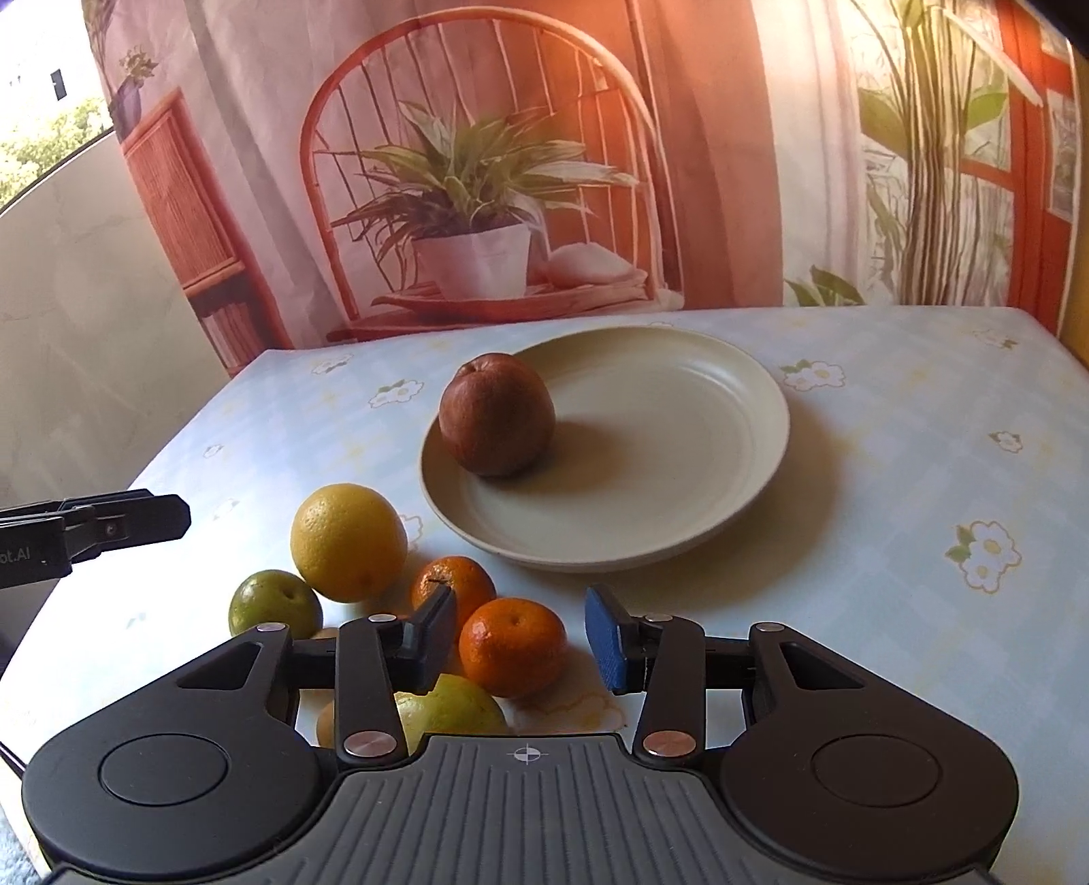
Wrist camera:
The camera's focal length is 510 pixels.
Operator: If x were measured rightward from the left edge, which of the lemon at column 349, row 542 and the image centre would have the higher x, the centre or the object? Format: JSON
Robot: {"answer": "the centre"}
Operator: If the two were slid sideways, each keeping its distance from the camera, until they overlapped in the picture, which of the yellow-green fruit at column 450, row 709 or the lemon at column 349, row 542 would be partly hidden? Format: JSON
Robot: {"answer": "the lemon"}
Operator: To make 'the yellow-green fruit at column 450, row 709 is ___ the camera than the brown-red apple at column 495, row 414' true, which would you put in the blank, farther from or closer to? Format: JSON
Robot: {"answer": "closer to"}
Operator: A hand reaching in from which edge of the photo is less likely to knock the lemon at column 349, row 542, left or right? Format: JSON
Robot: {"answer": "right"}
